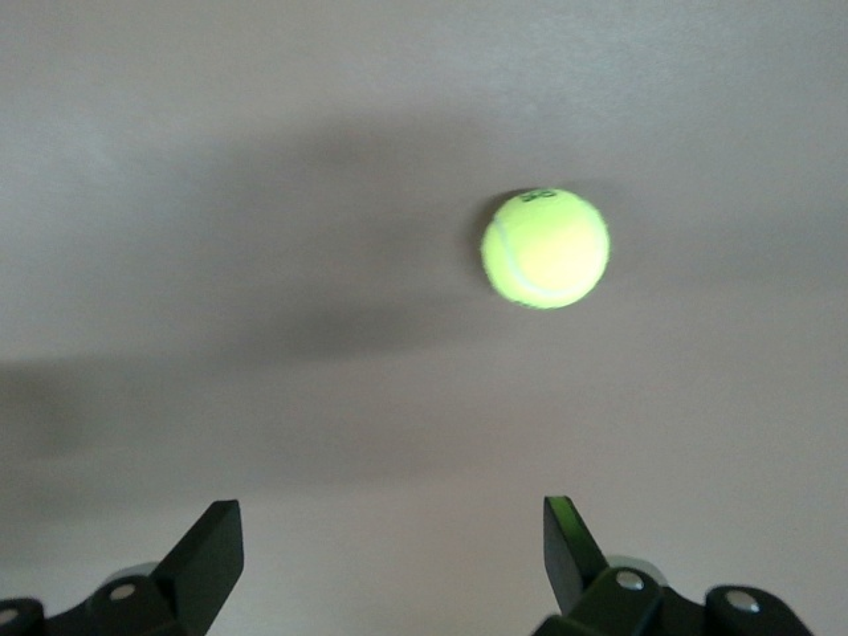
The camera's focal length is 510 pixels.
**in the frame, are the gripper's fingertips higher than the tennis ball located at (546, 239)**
No.

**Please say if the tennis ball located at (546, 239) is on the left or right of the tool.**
Right, as far as I can tell.

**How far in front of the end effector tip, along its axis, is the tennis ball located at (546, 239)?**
Roughly 11.3 cm.

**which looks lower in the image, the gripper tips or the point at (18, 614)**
In the image, the point at (18, 614) appears lower than the gripper tips.

